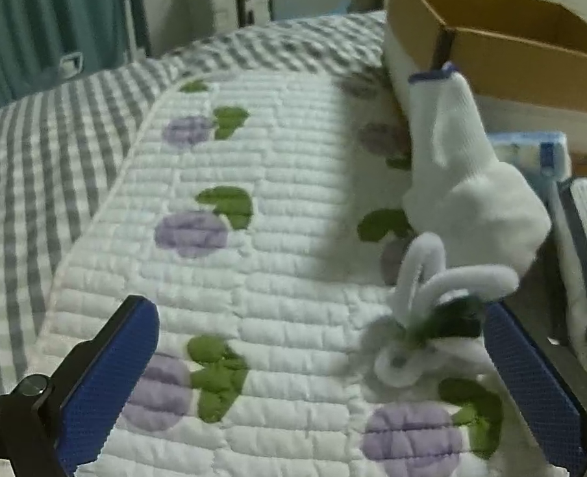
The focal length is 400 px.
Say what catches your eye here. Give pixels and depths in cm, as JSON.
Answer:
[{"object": "quilted bed", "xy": [258, 167], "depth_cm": 27.8}, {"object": "white glove", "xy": [465, 172], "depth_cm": 19.0}, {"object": "white pipe-cleaner flower", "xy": [419, 303], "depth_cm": 17.5}]

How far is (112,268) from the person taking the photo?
0.739ft

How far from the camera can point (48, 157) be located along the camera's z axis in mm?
285

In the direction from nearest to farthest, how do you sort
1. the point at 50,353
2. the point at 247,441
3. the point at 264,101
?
the point at 247,441 → the point at 50,353 → the point at 264,101

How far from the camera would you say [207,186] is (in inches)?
10.60

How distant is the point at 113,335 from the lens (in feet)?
0.290

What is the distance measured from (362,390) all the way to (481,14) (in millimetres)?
380

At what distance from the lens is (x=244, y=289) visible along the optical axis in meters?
0.217

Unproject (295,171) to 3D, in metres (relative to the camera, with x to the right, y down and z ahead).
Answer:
(0.001, -0.046, 0.274)

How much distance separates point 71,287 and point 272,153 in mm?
168

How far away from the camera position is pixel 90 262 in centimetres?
22.8

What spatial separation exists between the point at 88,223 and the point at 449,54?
261mm

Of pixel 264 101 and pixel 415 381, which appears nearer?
pixel 415 381

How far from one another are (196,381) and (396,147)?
0.222 metres

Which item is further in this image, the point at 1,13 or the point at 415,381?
the point at 1,13

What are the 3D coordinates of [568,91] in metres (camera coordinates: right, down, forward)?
(0.194, -0.098, 0.219)

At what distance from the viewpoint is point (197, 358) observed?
0.192 meters

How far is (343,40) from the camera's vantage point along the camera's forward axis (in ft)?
1.376
